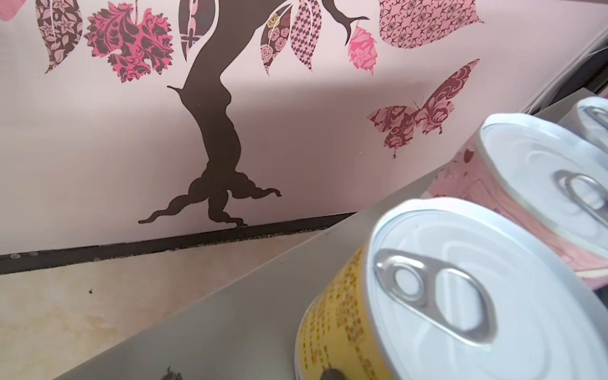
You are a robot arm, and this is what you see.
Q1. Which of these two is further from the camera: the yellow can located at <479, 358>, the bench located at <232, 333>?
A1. bench

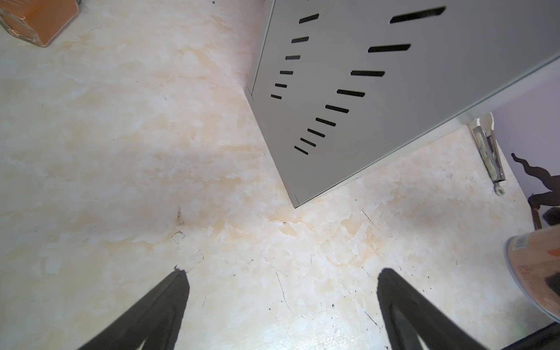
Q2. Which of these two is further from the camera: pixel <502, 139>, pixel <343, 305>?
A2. pixel <502, 139>

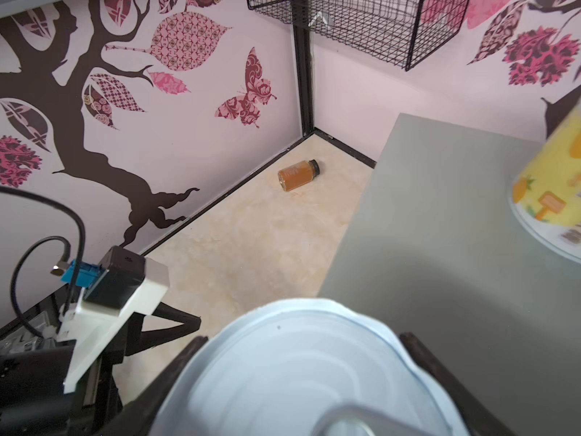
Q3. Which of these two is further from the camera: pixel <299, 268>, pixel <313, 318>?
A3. pixel <299, 268>

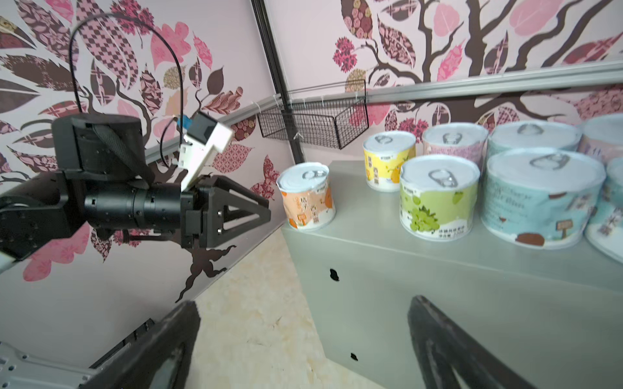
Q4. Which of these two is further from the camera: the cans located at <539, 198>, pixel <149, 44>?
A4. pixel <149, 44>

